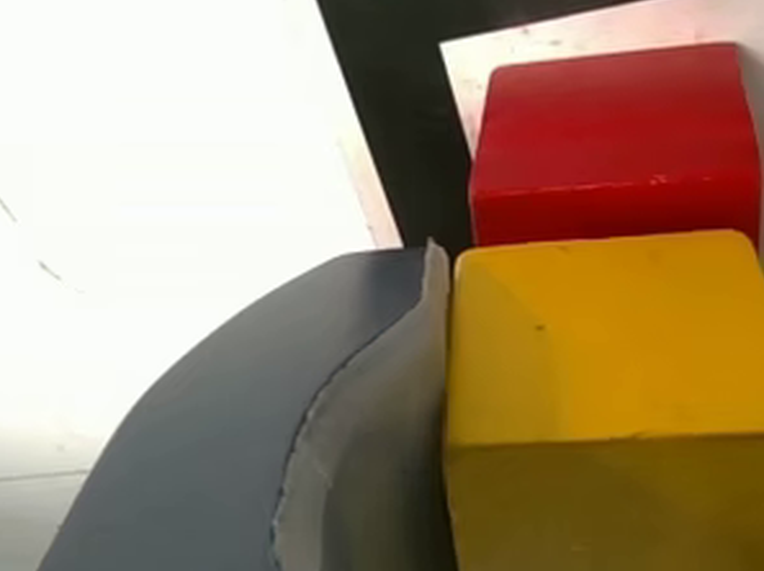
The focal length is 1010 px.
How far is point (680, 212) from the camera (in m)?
0.138
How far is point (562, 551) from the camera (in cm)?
11.5
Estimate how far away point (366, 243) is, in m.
0.198
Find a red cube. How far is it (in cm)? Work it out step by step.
Location: (613, 145)
Edge pixels: (479, 145), (754, 145)
Size in pixels = 754 - 479 = 275 px
Actual size ~ 4.0 cm
Distance = focal length * actual size / size in pixels = 1010 * 4.0 / 275 = 14.7 cm
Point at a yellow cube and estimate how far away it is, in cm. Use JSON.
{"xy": [631, 420], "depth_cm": 10.7}
